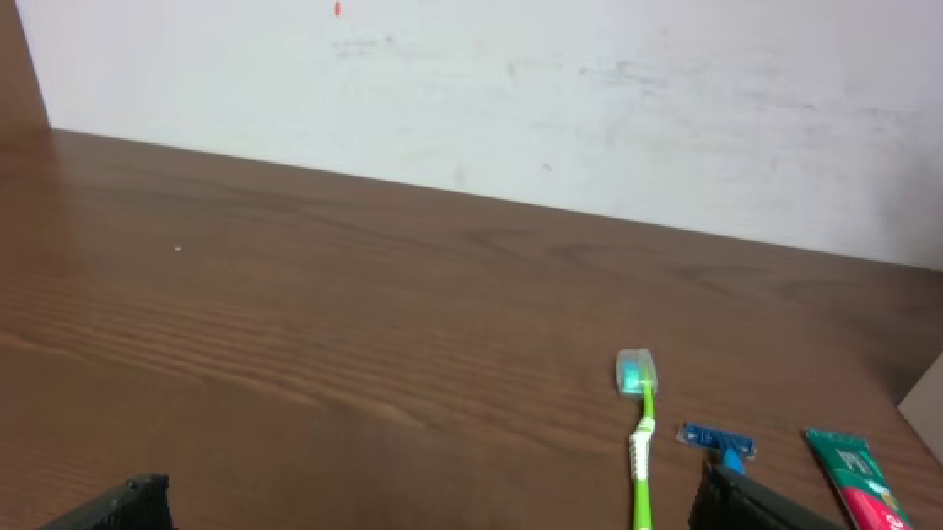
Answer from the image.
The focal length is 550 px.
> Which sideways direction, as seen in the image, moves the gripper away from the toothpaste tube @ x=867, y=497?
left
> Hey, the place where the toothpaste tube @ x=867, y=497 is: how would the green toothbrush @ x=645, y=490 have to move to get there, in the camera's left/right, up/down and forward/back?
right 118mm, down 4mm, back 1mm
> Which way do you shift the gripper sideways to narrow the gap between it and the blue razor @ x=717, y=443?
right
